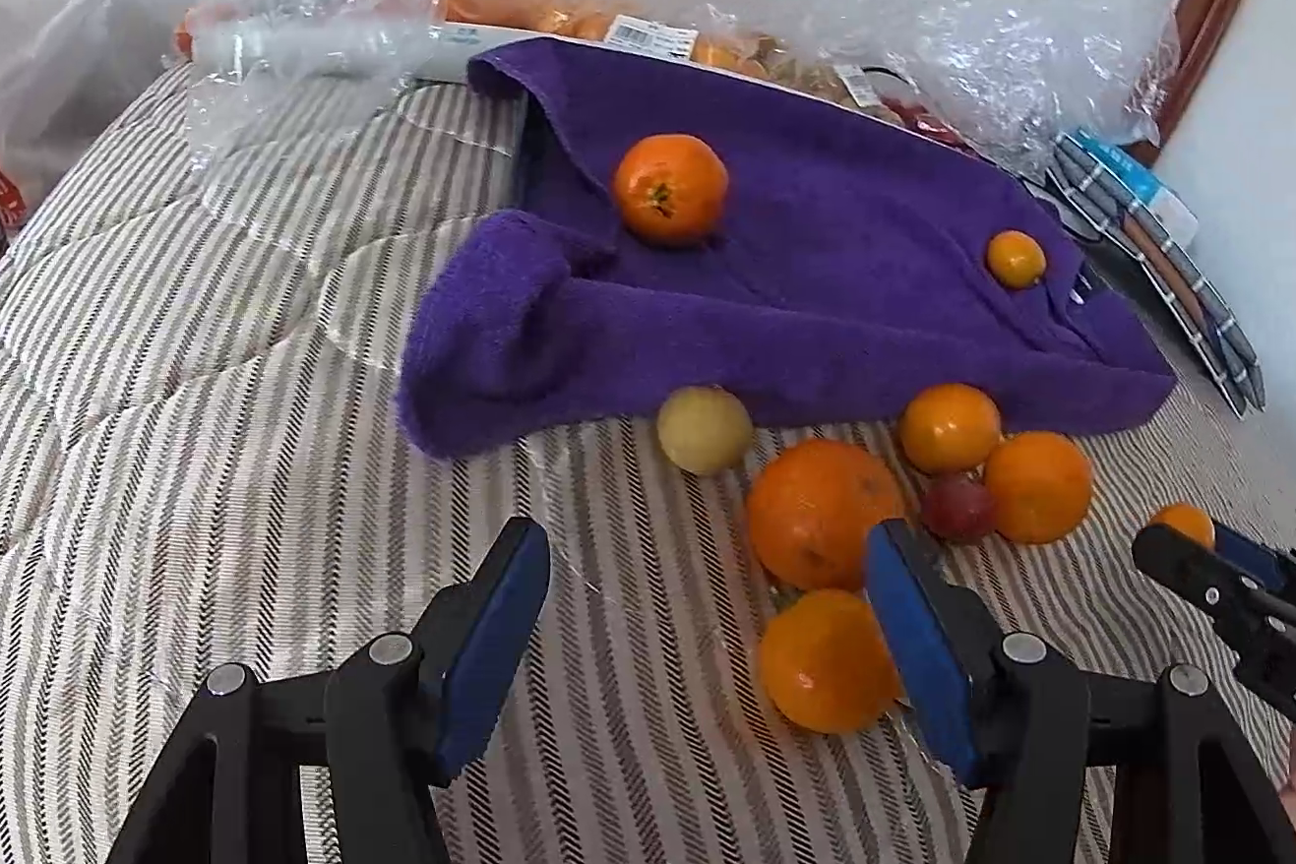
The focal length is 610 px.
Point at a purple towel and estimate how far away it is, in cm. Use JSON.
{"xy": [819, 281], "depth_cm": 24.8}
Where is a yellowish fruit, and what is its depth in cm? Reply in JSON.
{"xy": [706, 429], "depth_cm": 15.7}
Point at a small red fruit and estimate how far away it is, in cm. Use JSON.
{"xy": [956, 508], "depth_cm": 16.8}
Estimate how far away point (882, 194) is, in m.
0.333
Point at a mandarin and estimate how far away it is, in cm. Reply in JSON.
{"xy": [671, 190], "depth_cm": 20.5}
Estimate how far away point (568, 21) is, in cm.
34.3
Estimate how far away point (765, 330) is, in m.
0.165
